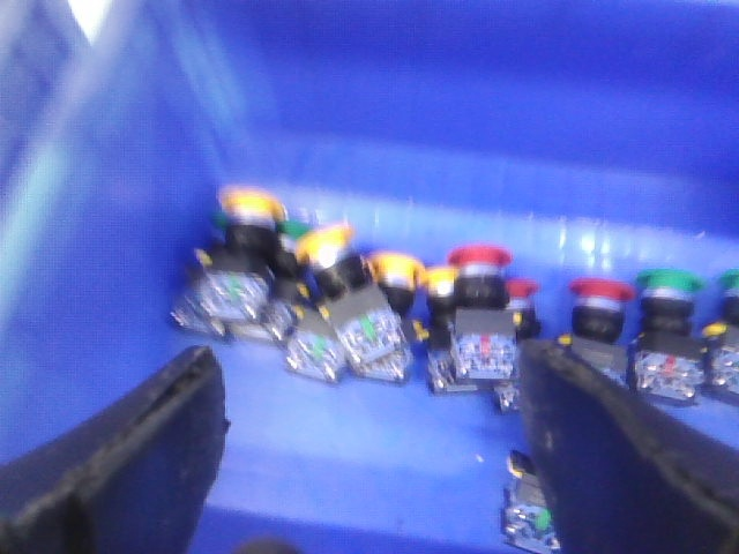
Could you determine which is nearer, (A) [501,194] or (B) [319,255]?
(B) [319,255]

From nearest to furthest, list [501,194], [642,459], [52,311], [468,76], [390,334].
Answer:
1. [642,459]
2. [52,311]
3. [390,334]
4. [468,76]
5. [501,194]

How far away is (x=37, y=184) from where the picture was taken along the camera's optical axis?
22.8 centimetres

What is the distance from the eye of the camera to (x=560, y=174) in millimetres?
402

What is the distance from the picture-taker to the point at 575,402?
9.5 cm

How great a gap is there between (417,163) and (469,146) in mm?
38

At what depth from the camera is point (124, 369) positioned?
0.299 metres

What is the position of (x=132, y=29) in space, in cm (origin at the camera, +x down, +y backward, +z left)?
(-10.4, -26.8, 11.2)

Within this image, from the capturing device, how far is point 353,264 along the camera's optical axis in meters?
0.318

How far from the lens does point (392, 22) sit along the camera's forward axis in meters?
0.302

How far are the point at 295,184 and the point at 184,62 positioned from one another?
11.3 cm

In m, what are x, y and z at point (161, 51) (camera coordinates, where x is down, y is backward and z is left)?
(-0.103, -0.295, 0.108)

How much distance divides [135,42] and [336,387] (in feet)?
0.723

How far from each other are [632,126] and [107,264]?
0.310 meters

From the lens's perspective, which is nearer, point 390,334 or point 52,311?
point 52,311

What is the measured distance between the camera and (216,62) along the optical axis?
34.4cm

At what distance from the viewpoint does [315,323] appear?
335mm

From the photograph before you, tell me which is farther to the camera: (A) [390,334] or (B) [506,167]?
(B) [506,167]

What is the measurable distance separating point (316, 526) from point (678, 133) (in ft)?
1.050

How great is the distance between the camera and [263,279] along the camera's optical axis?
0.318 metres

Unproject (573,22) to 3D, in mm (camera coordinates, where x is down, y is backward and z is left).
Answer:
(-114, -284, -101)

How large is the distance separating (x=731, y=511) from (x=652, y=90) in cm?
31.1

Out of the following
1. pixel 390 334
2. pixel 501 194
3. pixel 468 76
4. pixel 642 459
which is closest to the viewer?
pixel 642 459
